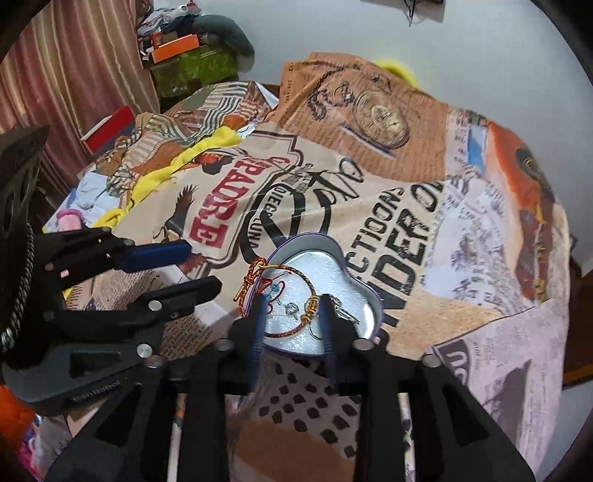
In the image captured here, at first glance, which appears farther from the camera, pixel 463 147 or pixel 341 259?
pixel 463 147

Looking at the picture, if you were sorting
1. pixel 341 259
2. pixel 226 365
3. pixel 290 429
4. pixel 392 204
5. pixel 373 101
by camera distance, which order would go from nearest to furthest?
1. pixel 226 365
2. pixel 290 429
3. pixel 341 259
4. pixel 392 204
5. pixel 373 101

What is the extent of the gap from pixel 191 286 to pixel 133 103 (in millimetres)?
1759

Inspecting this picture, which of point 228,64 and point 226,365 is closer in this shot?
point 226,365

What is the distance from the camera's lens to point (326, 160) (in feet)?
1.193

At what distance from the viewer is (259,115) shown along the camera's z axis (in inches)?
29.30

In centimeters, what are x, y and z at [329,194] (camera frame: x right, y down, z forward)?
(4.7, -5.8, 25.6)

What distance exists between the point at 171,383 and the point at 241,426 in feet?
0.300

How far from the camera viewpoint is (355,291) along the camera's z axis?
170 mm

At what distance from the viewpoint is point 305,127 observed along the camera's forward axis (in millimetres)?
377

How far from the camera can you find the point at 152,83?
108.9cm

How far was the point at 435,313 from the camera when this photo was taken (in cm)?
16.1

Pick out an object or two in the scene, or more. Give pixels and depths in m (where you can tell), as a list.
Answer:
- yellow cloth [193,156]
- printed cloth [463,230]: 0.209 m
- heart-shaped tin box [365,293]: 0.163 m

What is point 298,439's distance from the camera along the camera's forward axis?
10.2 centimetres

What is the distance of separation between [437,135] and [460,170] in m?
0.115

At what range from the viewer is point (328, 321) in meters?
0.099

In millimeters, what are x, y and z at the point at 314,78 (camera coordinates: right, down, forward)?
(50, -332, 366)

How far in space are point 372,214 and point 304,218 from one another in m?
0.070
